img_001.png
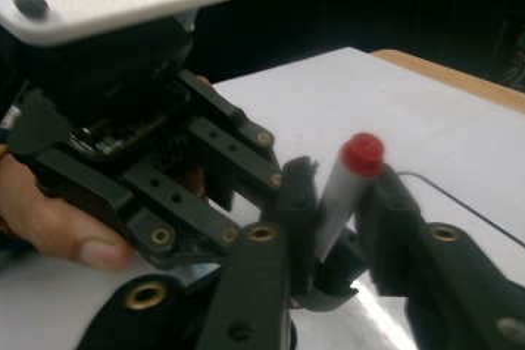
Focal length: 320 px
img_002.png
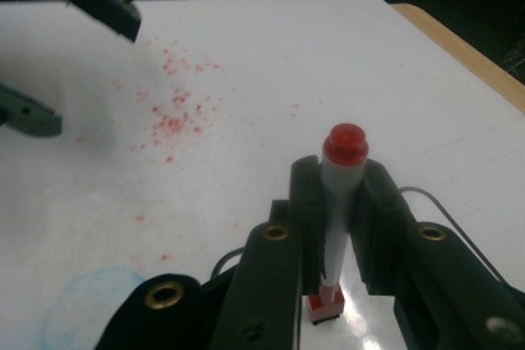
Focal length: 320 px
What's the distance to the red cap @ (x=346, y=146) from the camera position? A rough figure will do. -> 83 mm.
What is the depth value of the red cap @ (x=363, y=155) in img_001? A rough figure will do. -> 77 mm.
